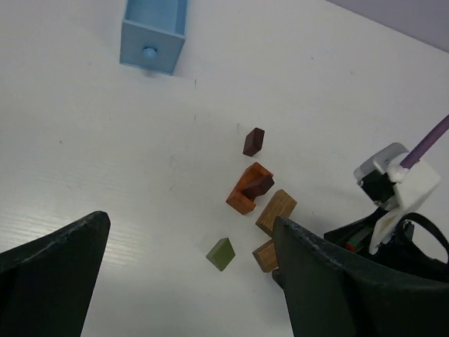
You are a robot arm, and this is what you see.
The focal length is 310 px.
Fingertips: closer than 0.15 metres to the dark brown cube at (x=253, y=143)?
No.
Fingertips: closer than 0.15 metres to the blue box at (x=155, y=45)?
No.
